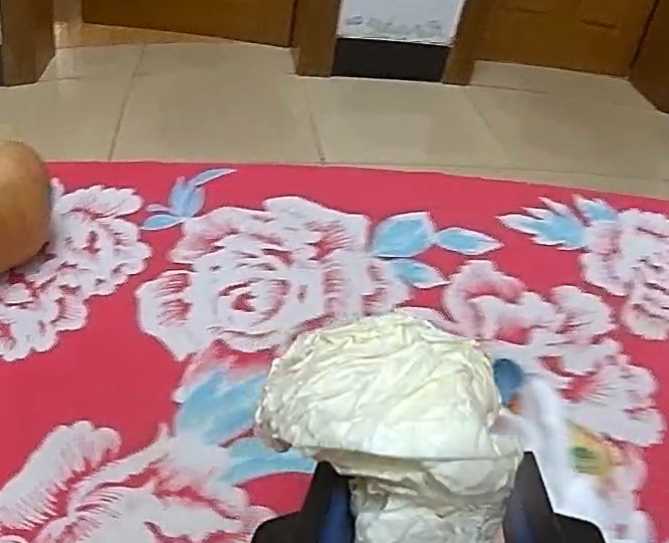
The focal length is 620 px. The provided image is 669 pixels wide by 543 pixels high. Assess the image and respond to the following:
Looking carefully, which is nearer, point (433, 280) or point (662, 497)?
point (662, 497)

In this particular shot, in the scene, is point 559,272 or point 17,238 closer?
point 17,238

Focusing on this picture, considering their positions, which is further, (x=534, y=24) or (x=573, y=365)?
(x=534, y=24)

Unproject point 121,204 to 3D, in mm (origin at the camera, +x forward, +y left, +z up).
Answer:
(343, 124, 39)

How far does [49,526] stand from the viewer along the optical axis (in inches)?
7.78

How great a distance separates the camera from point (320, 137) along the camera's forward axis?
1.52 metres

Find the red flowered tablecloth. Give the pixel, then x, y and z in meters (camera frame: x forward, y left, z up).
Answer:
[61, 388], at (0.245, 0.119, -0.048)

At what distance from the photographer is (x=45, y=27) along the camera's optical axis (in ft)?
5.43

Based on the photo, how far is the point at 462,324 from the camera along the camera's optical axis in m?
0.30

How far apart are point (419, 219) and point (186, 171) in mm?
146

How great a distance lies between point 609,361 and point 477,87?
1.73 metres

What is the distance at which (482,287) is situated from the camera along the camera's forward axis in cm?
32.0

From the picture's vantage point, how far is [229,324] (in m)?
0.28

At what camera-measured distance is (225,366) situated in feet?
0.86

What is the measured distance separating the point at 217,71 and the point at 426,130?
645 mm

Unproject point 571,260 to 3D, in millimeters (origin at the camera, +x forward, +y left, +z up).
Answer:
(349, -140, 8)

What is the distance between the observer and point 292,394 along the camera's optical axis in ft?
0.35

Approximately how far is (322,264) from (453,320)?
0.07 metres
